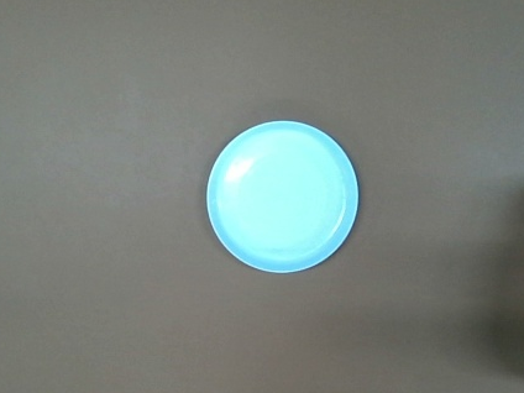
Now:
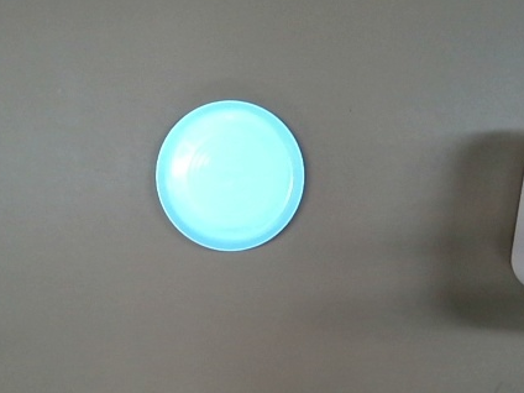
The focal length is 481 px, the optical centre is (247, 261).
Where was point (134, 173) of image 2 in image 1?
[185, 184]
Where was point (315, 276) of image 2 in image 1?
[357, 305]
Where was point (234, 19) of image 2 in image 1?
[302, 39]
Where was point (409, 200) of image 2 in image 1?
[463, 239]
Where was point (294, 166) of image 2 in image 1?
[348, 193]
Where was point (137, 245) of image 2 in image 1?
[181, 256]
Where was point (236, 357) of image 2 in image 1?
[268, 379]
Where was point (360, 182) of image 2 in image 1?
[413, 215]
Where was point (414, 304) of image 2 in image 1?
[457, 346]
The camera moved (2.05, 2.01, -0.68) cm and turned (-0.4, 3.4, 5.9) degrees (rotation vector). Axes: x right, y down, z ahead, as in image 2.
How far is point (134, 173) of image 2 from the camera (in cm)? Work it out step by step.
In image 1: (185, 184)
Lens distortion: small
With the camera's turn undone = (185, 184) rotated by (0.4, -3.4, -5.9) degrees = (148, 188)
Disparity in y = 188 − 173 = 15 px
Pixels from centre = 188 − 261 = -73 px
Depth = (focal length × move down − pixels from centre × move ahead) / disparity = (481 × 2.01 − (-73) × (-0.68)) / 15 = (966.81 − 49.64) / 15 = 917.17 / 15 = 61.1 cm
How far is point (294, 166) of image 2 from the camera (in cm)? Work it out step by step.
In image 1: (348, 193)
Lens distortion: small
With the camera's turn undone = (348, 193) rotated by (0.4, -3.4, -5.9) degrees = (311, 182)
Disparity in x = 311 − 294 = 17 px
Pixels from centre = 311 − 247 = 64 px
Depth = (focal length × move right − pixels from centre × move ahead) / disparity = (481 × 2.05 − 64 × (-0.68)) / 17 = (986.05 − (-43.52)) / 17 = 1029.57 / 17 = 60.6 cm
